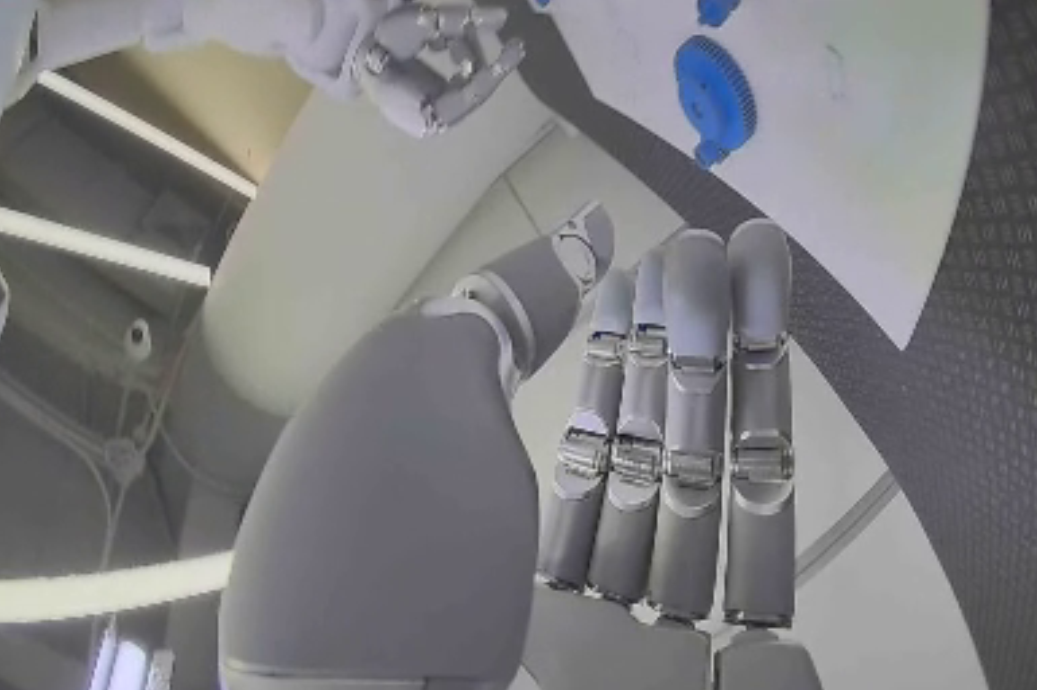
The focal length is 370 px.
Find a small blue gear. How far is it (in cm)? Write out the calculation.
Location: (715, 98)
Edge pixels: (696, 36), (732, 149)
Size in pixels = √((732 - 696)² + (149 - 36)²) = 119 px
Real size ≈ 5.7 cm
Depth = focal length × real size / size in pixels = 370 × 5.7 / 119 = 17.7 cm
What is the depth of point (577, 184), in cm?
143.0
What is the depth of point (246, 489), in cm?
185.9
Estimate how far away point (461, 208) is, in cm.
148.8
